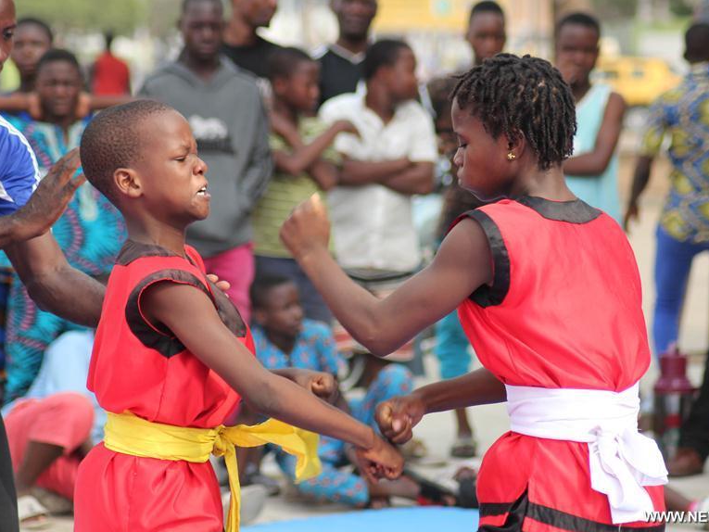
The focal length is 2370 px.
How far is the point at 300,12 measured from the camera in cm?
7104

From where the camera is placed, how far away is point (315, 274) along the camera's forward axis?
5.86 meters

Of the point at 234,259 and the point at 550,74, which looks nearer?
the point at 550,74

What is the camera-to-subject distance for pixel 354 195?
12.8 metres

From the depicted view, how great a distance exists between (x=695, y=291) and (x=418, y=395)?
17190 millimetres

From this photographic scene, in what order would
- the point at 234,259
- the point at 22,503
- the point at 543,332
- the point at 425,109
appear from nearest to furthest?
the point at 543,332 → the point at 22,503 → the point at 234,259 → the point at 425,109

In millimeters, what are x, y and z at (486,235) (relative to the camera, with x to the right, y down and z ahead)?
(290, -66, 5219)

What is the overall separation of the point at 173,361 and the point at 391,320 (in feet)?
1.97

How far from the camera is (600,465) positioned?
17.0 feet

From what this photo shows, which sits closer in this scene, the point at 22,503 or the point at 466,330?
the point at 466,330

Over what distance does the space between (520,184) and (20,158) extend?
1.54 m

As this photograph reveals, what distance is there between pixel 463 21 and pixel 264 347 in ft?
143

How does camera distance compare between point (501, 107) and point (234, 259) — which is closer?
point (501, 107)

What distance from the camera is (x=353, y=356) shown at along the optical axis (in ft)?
47.9

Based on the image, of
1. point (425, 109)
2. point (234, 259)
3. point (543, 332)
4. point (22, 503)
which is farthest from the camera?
point (425, 109)

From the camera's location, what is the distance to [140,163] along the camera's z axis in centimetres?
537

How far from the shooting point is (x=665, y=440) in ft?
38.3

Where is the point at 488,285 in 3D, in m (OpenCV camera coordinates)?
(0.30, 0.04, 5.32)

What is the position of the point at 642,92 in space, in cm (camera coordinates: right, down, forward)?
(759, -458, 6232)

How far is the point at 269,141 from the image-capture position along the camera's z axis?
39.9 feet

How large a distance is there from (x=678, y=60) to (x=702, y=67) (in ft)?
211

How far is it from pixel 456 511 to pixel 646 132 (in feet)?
13.0

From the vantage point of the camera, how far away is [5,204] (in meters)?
6.35
